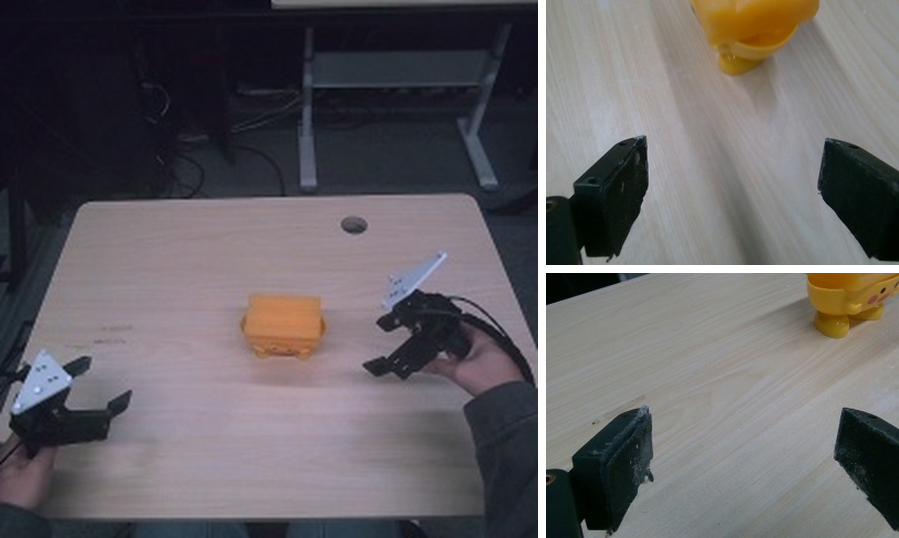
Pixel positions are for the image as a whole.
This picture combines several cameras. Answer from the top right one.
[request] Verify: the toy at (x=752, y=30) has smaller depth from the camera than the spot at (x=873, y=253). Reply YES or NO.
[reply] NO
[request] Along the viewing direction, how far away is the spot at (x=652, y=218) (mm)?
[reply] 171 mm
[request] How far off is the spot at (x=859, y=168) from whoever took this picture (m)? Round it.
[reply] 0.08 m
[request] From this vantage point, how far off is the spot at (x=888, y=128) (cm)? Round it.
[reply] 19 cm
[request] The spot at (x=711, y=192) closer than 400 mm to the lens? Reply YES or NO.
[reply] YES
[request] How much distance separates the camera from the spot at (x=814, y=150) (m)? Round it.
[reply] 0.19 m
